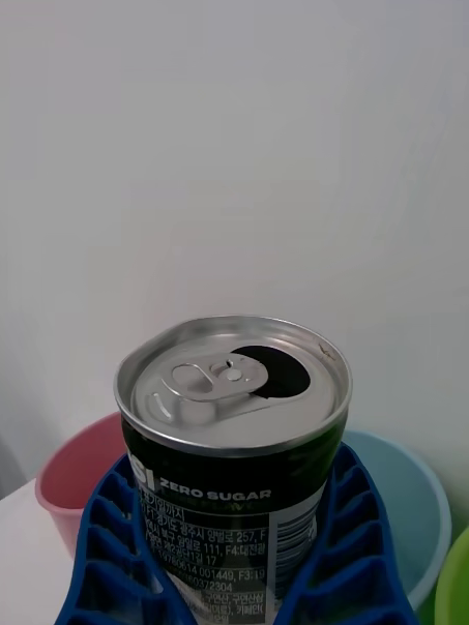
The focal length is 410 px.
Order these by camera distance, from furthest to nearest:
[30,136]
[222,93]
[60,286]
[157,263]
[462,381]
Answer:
[60,286]
[30,136]
[157,263]
[222,93]
[462,381]

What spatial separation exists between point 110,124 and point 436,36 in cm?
27.5

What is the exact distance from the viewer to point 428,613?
0.167m

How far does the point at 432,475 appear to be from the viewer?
230mm

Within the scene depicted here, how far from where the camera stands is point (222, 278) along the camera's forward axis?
343 millimetres

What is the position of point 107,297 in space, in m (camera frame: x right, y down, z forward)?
(-0.149, -0.017, 0.476)

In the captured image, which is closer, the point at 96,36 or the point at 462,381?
the point at 462,381

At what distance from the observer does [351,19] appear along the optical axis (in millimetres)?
212

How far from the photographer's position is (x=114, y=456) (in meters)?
0.421

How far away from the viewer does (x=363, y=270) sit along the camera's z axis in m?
0.258

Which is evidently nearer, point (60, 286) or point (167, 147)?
point (167, 147)

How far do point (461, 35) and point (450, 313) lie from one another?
0.449 ft

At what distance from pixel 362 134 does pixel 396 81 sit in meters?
0.030

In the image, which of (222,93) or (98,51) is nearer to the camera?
(222,93)

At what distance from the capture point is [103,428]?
0.420 metres

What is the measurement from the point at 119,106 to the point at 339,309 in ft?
0.841

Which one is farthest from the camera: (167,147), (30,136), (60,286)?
(60,286)

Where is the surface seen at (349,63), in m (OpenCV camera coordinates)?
(0.063, -0.136, 0.220)

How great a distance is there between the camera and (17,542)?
0.623 meters

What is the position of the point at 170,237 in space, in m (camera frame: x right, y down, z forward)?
(-0.058, -0.068, 0.368)

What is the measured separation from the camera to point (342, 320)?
281 mm

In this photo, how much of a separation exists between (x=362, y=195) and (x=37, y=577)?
0.623 m

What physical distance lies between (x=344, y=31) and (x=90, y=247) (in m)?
0.339
